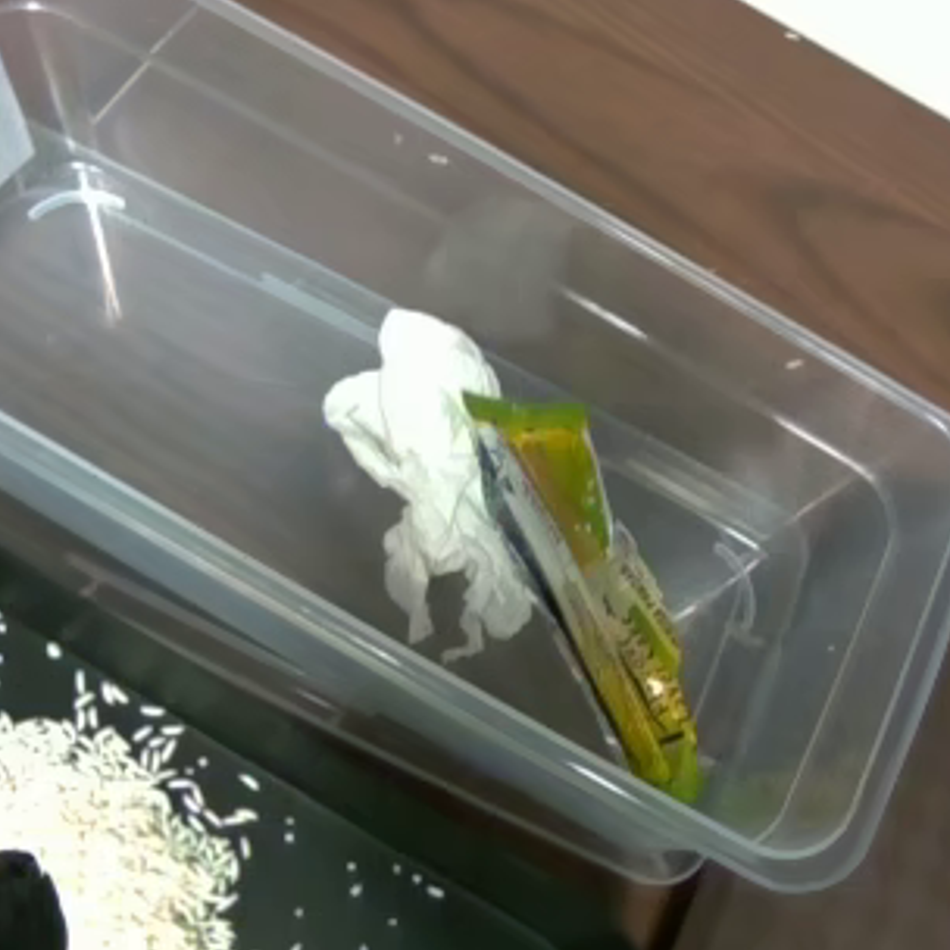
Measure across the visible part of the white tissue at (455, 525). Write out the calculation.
Physical span: about 10.4 cm
Endpoints: (384, 324), (496, 639)
Span in the image = sqrt((496 - 384)^2 + (639 - 324)^2) = 334 px
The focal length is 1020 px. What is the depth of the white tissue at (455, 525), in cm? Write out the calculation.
Depth = focal length * physical span / span in the image = 1020 * 10.4 / 334 = 31.8 cm
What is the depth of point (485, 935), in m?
0.30
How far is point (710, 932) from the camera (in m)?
0.31
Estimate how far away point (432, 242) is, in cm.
31.0
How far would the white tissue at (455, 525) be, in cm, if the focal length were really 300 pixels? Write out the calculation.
Depth = focal length * physical span / span in the image = 300 * 10.4 / 334 = 9.3 cm
